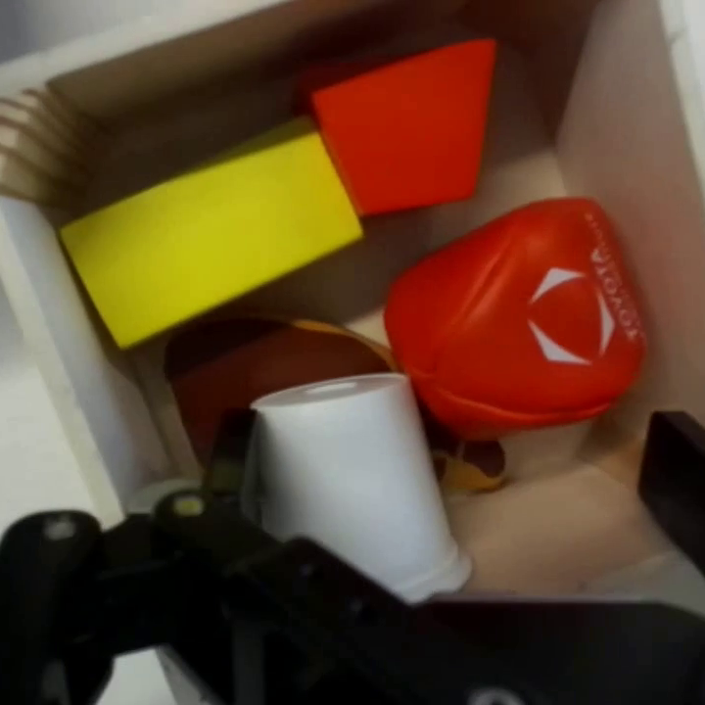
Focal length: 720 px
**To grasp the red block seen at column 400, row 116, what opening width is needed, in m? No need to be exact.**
Probably around 0.03 m.

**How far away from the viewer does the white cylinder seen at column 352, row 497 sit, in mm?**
Roughly 149 mm.

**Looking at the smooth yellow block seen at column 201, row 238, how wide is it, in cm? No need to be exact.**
My estimate is 3 cm.

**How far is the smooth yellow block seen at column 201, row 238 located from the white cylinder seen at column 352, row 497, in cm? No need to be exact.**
Best guess: 6 cm.

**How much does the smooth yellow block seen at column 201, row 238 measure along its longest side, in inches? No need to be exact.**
It's 2 in long.

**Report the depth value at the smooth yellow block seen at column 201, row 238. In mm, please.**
Around 155 mm.

